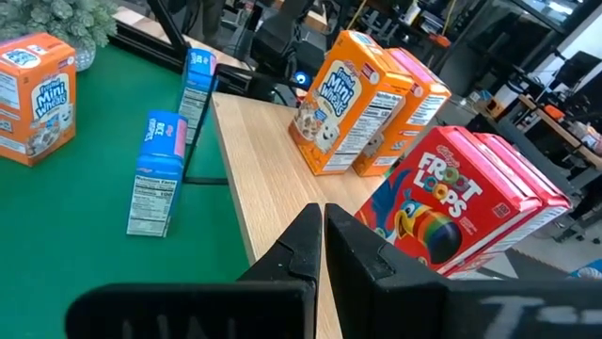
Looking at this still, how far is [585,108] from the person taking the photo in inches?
120.62

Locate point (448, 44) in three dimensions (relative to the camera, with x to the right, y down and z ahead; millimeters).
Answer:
(1760, -1453, 3604)

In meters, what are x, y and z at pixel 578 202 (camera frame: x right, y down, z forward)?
(2.698, 0.341, 2.930)

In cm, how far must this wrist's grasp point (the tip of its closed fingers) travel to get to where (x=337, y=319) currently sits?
12.9

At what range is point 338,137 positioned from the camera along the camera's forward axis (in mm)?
284

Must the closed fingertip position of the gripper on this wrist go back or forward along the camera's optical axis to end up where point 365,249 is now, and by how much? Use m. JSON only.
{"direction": "back", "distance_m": 0.038}

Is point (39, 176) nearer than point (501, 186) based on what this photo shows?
No

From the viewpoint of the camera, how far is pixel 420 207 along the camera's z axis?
21.3 cm

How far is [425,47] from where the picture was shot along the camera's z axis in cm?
368.2

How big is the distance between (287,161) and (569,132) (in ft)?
11.09

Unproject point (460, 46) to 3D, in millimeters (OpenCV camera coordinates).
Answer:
(2076, -1559, 3925)

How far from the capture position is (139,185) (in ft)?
0.92

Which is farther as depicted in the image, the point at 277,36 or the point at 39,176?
the point at 277,36

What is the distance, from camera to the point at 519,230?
0.706 feet

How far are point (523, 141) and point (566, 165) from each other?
1.426 feet

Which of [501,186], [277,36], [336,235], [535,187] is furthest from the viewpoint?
[277,36]

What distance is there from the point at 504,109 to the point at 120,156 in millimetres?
4265

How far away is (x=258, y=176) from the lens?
272mm

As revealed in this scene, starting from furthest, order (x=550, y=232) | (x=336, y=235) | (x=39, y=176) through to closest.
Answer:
(x=550, y=232) → (x=39, y=176) → (x=336, y=235)

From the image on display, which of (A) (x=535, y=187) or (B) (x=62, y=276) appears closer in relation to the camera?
(A) (x=535, y=187)

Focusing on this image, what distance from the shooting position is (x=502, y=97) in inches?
144.51

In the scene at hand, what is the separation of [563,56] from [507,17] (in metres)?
0.79

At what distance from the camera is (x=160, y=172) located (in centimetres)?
27.5

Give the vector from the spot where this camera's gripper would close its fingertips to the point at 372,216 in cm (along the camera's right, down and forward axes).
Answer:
(4.8, 2.0, 13.6)

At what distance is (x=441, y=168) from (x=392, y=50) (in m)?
0.16

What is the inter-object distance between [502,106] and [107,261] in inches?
170.58

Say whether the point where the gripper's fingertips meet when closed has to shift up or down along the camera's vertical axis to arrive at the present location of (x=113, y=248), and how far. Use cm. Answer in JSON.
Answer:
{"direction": "down", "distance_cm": 6.5}
